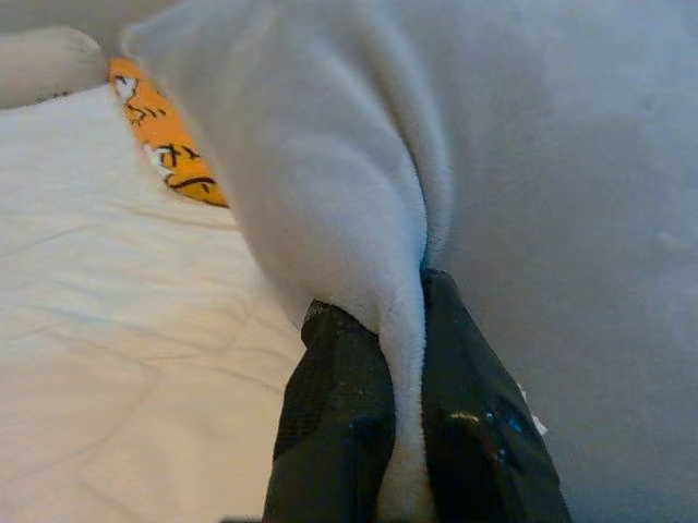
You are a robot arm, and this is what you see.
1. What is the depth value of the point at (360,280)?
75 mm
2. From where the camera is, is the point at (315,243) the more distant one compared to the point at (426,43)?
Nope
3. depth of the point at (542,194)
101 mm
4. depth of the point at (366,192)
87 mm
